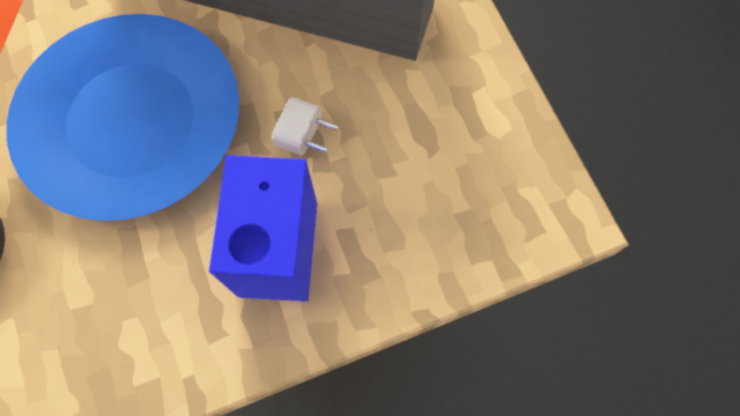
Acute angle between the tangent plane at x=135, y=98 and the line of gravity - 90 deg
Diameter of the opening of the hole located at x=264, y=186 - 0.6cm
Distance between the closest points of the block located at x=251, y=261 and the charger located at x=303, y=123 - 3.3cm
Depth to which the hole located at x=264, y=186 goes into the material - 0.4cm
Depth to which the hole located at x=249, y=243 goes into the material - 1.1cm
